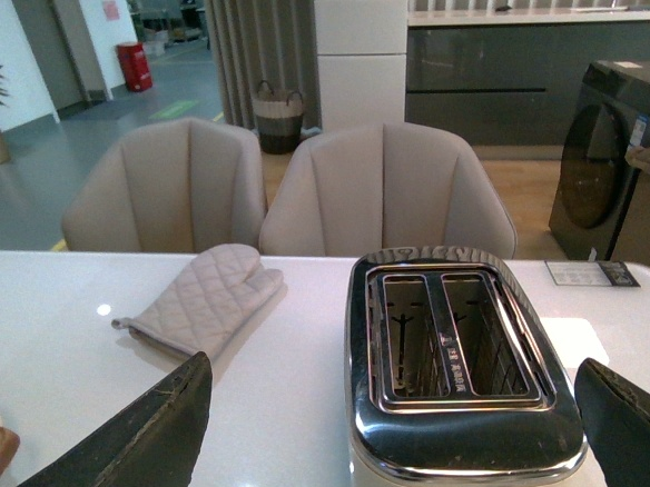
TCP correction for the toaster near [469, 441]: Right by 58 millimetres, then down by 148 millimetres
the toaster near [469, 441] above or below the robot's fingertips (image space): Below
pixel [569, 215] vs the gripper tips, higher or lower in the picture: Higher
